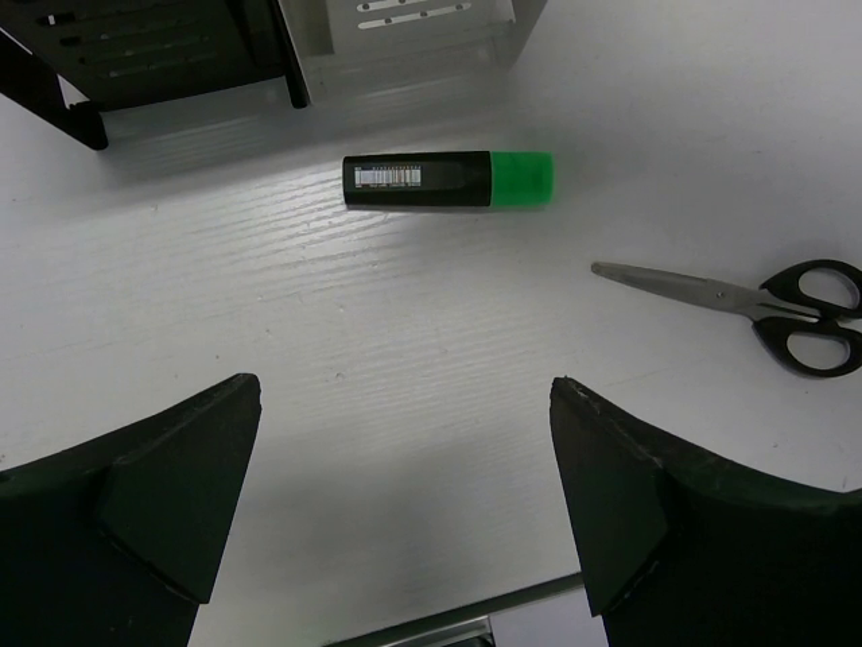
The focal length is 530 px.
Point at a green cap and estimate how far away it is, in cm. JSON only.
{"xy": [521, 182], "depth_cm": 26.1}
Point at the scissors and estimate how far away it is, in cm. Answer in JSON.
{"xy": [783, 313], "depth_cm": 28.5}
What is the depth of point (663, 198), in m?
0.283
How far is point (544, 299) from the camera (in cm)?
27.8
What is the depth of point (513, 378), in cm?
27.7
